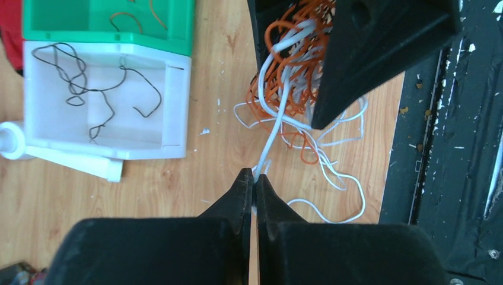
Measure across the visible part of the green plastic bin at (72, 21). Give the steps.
Actual size ≈ 18.7 cm
Opposite edges: (23, 28), (193, 28)
Apparent size = 193 - 23 = 170 px
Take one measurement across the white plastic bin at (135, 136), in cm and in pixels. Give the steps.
Actual size ≈ 18.7 cm
Opposite edges: (24, 98), (188, 103)
Apparent size = √((188 - 24)² + (103 - 98)²) = 164 px
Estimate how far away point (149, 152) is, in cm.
28.3
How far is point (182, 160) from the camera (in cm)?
34.4
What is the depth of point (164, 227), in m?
0.03
